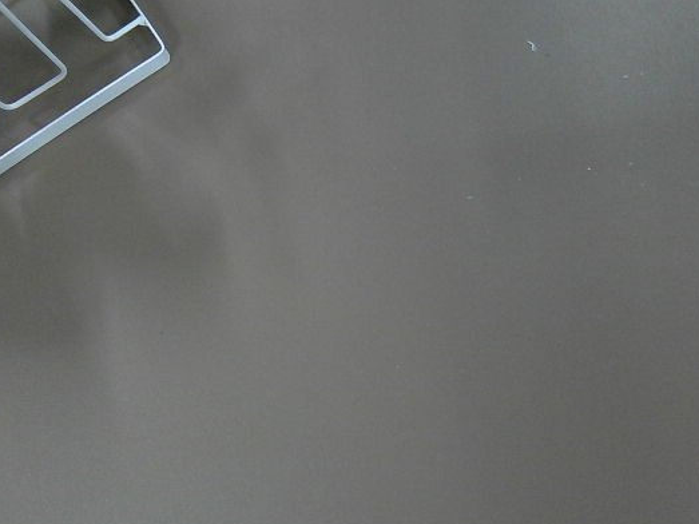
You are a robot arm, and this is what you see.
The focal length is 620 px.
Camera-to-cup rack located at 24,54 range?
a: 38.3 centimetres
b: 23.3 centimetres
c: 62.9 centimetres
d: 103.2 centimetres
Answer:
a
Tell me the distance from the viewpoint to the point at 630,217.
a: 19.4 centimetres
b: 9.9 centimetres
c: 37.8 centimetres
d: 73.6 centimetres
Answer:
c
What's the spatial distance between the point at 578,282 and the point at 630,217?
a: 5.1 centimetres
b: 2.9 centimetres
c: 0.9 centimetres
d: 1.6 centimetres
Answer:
a
